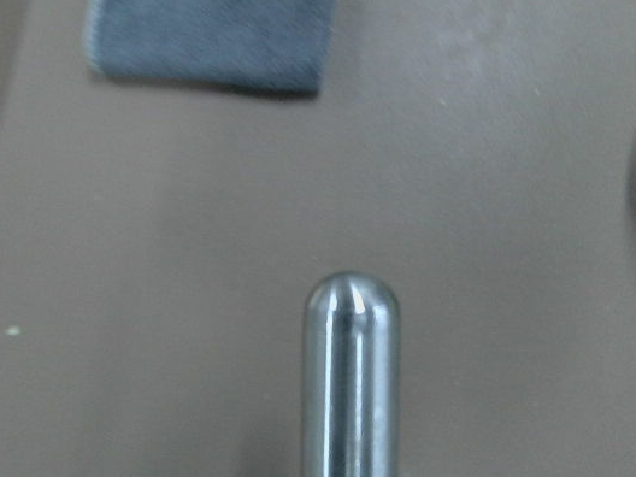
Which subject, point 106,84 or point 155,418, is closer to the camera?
point 155,418

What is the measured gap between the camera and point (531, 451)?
0.865 ft

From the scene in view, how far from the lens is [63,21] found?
0.306m

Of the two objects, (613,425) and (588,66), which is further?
(588,66)

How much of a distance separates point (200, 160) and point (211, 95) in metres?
0.036

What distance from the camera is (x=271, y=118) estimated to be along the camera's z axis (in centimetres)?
29.3

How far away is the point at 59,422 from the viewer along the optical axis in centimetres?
27.8

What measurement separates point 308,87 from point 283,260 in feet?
0.301

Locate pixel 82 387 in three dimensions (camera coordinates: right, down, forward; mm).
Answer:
(-120, 76, 279)

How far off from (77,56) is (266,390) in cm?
20.8

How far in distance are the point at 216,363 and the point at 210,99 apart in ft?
0.454

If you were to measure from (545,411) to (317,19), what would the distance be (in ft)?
0.736

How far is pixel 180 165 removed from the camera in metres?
0.292

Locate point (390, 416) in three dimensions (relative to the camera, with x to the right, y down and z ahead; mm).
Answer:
(15, 37, 116)

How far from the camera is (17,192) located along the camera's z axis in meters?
0.294

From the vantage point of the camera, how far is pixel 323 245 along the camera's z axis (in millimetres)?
284

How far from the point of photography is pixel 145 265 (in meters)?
0.286

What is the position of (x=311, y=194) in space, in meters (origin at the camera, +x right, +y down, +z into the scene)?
(-0.003, -0.023, 0.287)

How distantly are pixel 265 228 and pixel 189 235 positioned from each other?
0.040m

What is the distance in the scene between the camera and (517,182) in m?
0.283
